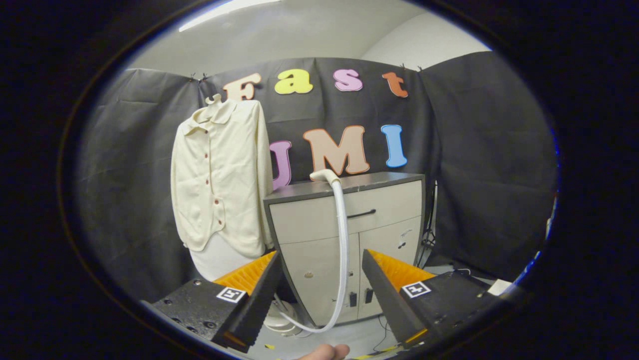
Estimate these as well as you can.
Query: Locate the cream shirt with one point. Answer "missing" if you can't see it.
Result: x=219, y=175
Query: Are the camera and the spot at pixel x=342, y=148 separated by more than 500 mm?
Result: yes
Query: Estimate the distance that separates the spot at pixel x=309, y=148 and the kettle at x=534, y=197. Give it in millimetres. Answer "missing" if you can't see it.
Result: missing
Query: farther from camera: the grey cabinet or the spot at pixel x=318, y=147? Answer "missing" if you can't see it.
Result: the spot at pixel x=318, y=147
